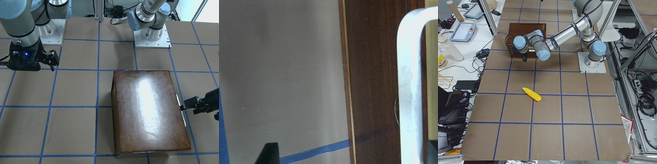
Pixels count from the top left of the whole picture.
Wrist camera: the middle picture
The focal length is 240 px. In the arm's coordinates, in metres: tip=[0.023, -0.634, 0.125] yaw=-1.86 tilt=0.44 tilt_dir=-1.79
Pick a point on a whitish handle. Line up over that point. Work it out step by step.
Whitish handle: at (410, 91)
Where the gripper would land: (296, 102)
Offset right in the picture ~ 0.025 m
Offset up in the picture ~ 0.041 m
Picture right, in the arm's axes = (cos(yaw), sin(yaw)) = (cos(-1.86), sin(-1.86)) = (-0.285, -0.958)
Picture up, in the arm's axes = (-sin(yaw), cos(yaw)) = (0.958, -0.285)
Move = offset right * picture right + offset up * picture up = 0.025 * (-0.285, -0.958) + 0.041 * (0.958, -0.285) = (0.032, -0.036) m
Goal = tip + move = (0.023, -0.634) + (0.032, -0.036) = (0.055, -0.670) m
Length of the move = sqrt(0.032**2 + (-0.036)**2) = 0.048 m
Lined up before the move (within 0.02 m)? 0.048 >= 0.02, so no
